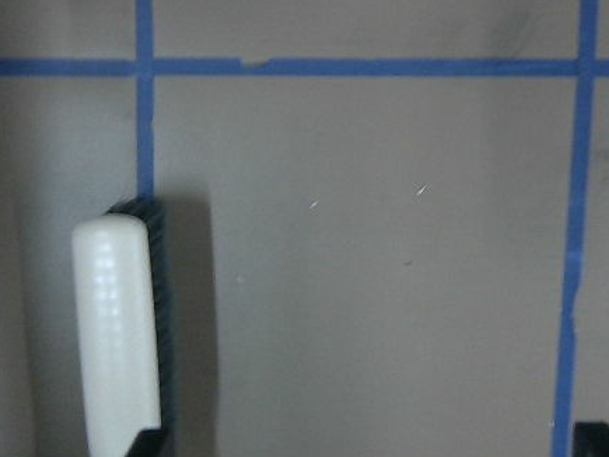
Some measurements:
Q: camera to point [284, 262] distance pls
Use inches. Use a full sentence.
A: The estimated depth of point [284, 262] from the camera is 14.9 inches.
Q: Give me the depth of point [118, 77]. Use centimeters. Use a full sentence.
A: The depth of point [118, 77] is 37.0 centimeters.
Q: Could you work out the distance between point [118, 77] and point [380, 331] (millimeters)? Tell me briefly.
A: Straight-line distance, point [118, 77] to point [380, 331]: 209 millimeters.
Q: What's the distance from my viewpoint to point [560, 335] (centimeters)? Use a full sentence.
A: The camera is separated from point [560, 335] by 37.4 centimeters.
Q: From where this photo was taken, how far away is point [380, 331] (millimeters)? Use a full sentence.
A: Along the camera's viewing axis, point [380, 331] is 381 millimeters out.
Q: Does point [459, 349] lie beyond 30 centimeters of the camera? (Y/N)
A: Y.
